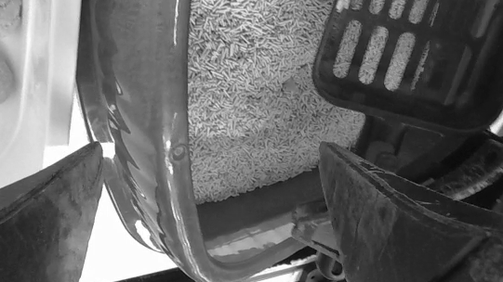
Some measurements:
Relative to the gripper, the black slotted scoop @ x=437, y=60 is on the right.
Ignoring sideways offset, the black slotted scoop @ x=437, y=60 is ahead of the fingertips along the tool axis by 6 cm.
